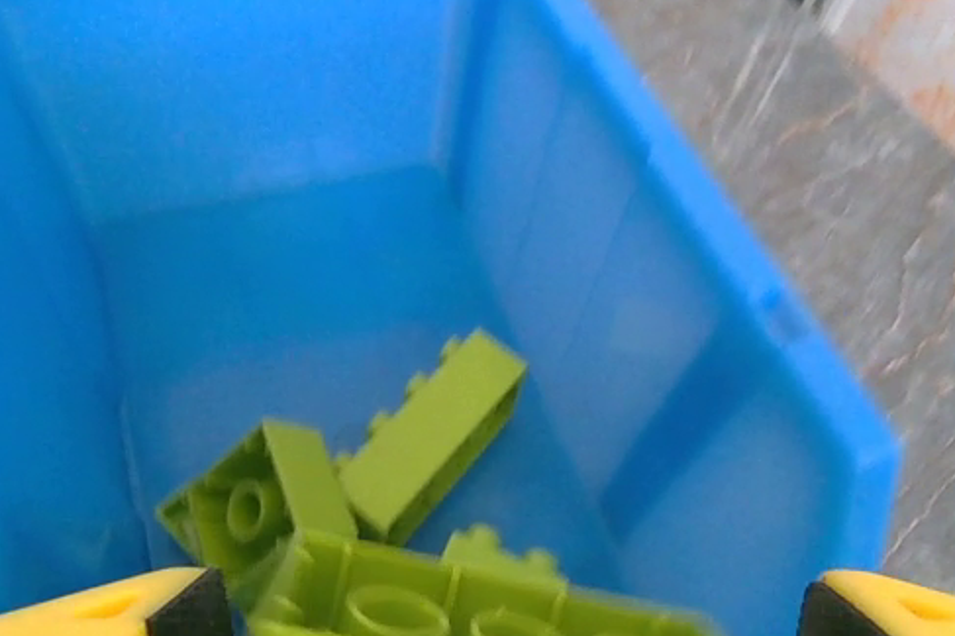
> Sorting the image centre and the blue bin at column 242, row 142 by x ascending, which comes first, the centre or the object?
The object.
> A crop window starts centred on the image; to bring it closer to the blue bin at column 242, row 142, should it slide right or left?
Left.
